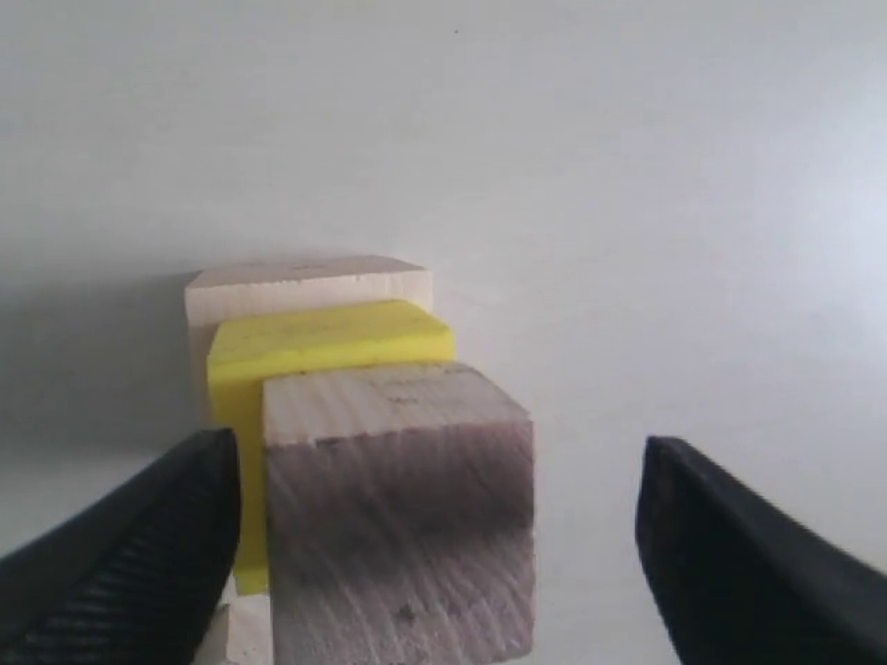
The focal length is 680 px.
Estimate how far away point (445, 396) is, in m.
0.143
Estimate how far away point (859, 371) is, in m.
0.385
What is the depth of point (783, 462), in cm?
37.9
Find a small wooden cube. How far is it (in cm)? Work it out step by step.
Pixel: (402, 560)
Edge pixels: (269, 516), (532, 513)
Size in pixels = √((532 - 269)² + (516 - 513)²) = 263 px
Real size ≈ 5.0 cm
Depth = focal length · real size / size in pixels = 680 · 5.0 / 263 = 12.9 cm
